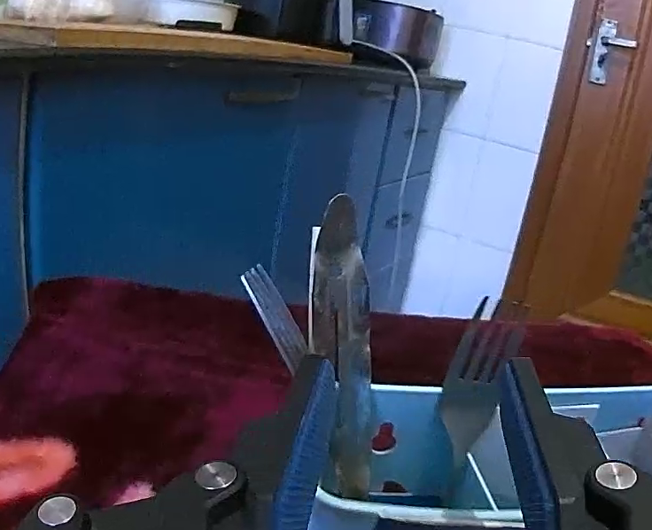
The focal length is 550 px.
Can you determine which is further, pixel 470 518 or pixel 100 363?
pixel 100 363

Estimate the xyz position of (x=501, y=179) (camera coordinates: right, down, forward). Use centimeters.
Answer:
(49.0, -23.9, 146.5)

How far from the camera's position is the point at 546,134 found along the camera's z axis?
135.0cm

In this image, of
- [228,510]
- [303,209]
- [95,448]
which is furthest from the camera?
[303,209]

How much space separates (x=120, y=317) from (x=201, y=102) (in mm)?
343

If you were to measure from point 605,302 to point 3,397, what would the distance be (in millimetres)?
1465

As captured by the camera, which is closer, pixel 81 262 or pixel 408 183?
pixel 81 262

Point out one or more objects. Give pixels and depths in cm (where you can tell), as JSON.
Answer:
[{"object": "metal knife", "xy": [346, 323], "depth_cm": 17.3}, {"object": "light-blue utensil holder", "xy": [399, 501]}, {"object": "fork", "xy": [479, 377], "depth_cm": 19.1}]

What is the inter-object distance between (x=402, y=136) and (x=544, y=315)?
0.675 meters

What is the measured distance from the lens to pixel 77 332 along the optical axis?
1.239 ft

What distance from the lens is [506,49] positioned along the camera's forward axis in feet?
4.455

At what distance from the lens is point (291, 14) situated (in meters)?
1.031

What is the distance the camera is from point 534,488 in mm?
80

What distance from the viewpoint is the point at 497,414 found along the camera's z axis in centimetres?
19.9

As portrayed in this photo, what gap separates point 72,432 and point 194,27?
782mm

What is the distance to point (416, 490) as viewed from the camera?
0.209 m

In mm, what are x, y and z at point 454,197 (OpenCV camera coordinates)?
(370, -196, 1550)

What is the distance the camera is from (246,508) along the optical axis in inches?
3.08
